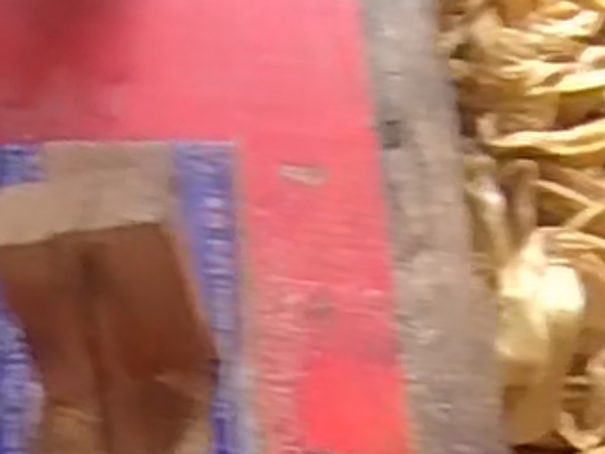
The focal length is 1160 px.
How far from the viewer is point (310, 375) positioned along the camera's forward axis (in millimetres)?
347

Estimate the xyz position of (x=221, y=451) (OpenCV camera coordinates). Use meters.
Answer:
(-0.022, 0.060, 0.311)

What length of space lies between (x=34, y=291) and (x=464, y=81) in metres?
0.55

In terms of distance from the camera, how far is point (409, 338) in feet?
1.18

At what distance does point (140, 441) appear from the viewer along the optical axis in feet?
1.03

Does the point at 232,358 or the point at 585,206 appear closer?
the point at 232,358

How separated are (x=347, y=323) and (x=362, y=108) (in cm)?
7.7

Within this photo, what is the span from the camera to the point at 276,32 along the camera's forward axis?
39.6 centimetres

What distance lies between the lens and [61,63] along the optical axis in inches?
15.14

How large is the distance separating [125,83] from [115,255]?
0.417 ft

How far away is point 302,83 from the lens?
388mm

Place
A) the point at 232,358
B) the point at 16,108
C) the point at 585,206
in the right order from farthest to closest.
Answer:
1. the point at 585,206
2. the point at 16,108
3. the point at 232,358

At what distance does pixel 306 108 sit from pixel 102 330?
0.12 meters

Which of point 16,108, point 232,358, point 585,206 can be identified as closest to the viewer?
point 232,358

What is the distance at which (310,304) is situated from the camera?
35.4cm

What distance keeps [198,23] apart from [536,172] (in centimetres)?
40.7

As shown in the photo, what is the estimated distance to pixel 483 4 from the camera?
799 mm

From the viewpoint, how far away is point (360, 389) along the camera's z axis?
0.35 metres

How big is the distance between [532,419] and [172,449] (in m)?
0.43

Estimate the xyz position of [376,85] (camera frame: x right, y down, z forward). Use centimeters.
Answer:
(2.5, -4.9, 40.0)

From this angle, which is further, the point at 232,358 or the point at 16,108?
the point at 16,108

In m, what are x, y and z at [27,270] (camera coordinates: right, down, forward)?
(-0.064, 0.010, 0.268)
